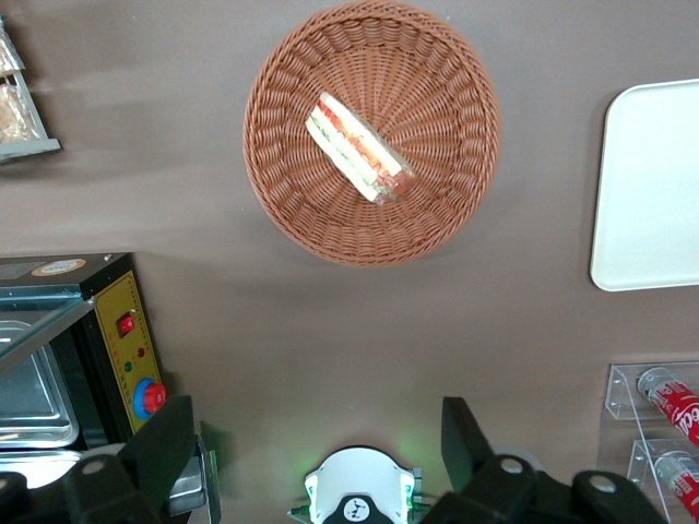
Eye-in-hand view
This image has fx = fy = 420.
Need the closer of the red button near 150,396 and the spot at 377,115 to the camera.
The spot at 377,115 is nearer the lens.
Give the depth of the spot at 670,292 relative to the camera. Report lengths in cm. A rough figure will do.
59 centimetres from the camera.
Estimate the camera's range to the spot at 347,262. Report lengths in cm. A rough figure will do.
The depth is 54 centimetres.
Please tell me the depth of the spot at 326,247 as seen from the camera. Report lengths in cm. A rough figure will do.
About 54 centimetres.
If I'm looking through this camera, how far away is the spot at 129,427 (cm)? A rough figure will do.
About 58 centimetres from the camera.
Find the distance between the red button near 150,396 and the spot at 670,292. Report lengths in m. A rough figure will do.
Approximately 0.76 metres.
